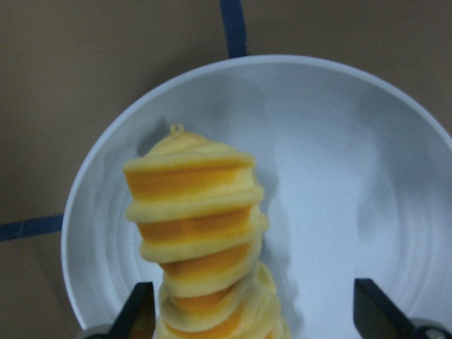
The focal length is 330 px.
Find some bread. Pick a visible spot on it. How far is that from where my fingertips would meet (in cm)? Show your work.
Where the fingertips would meet: pixel (252, 290), depth ≈ 16.0 cm
Bread: pixel (198, 233), depth ≈ 12.6 cm
Ahead = object depth - fingertip depth = 12.6 - 16.0 = -3.4 cm
Right of the fingertips ≈ -2.3 cm
Down from the fingertips ≈ -3.4 cm
Straight-line distance = √(ahead² + right² + down²) = √((-3.4)² + (-2.3)² + (-3.4)²) = 5.3 cm
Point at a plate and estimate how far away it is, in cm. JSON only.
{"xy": [339, 177], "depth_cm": 16.9}
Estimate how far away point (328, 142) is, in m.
0.165
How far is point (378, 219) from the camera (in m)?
0.174
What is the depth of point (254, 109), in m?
0.158
